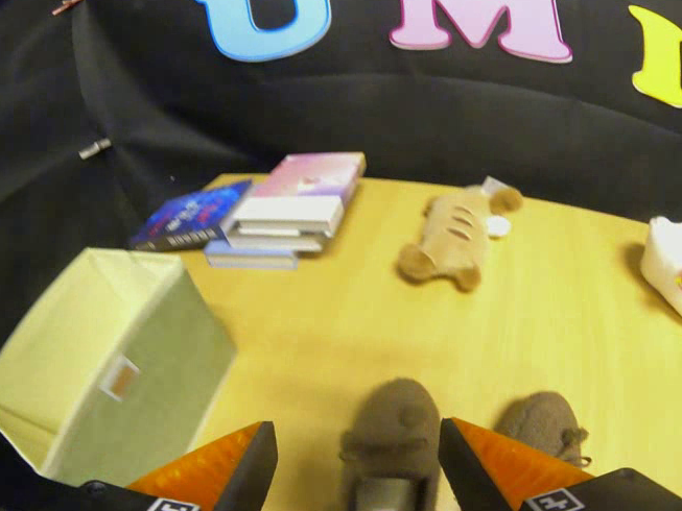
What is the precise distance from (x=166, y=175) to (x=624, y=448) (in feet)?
4.09

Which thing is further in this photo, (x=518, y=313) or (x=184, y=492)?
(x=518, y=313)

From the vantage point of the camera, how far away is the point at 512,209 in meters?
0.49

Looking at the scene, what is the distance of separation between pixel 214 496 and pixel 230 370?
13.48 inches

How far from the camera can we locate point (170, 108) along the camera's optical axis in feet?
2.56

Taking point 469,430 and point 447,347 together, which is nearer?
point 469,430

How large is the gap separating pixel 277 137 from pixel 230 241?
382 millimetres

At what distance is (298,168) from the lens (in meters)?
0.62

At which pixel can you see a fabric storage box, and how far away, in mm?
(118, 360), 232 mm

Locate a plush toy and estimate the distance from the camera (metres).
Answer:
(452,235), 0.444 metres

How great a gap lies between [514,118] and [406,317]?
1.649ft

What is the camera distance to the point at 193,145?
33.74 inches

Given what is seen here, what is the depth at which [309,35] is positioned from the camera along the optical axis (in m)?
0.56

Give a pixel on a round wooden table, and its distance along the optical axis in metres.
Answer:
(567, 318), 0.364 metres

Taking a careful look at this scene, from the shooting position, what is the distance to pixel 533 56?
18.21 inches

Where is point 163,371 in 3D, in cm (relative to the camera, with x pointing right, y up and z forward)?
(-17.5, -12.5, 28.4)

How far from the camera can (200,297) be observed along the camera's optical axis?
13.37 inches

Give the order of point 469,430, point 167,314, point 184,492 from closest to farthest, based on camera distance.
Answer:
point 184,492 < point 469,430 < point 167,314

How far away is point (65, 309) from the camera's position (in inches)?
13.24

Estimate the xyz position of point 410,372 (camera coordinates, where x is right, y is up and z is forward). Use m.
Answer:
(0.077, -0.147, 0.350)
